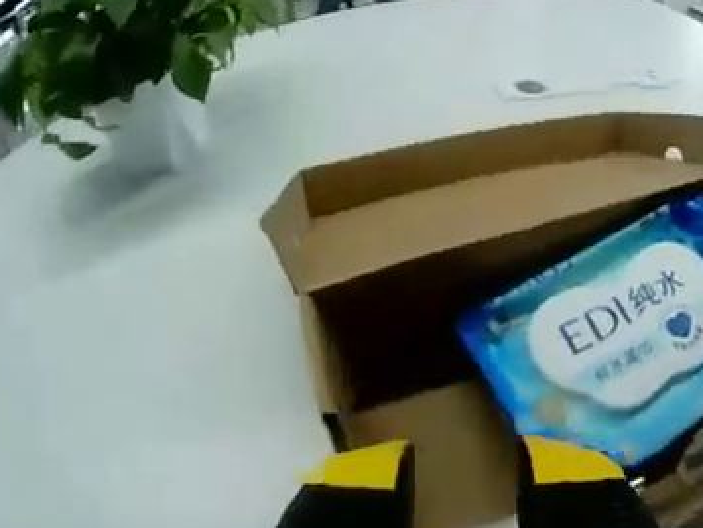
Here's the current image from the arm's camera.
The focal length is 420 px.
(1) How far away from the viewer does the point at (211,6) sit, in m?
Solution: 0.395 m.
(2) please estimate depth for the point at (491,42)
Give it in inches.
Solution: 23.2 in.
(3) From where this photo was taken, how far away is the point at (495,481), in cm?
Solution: 19.2 cm.
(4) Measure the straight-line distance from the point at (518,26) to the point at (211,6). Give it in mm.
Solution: 548 mm.
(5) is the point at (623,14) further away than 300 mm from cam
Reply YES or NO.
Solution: YES.
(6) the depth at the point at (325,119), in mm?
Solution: 490 mm.
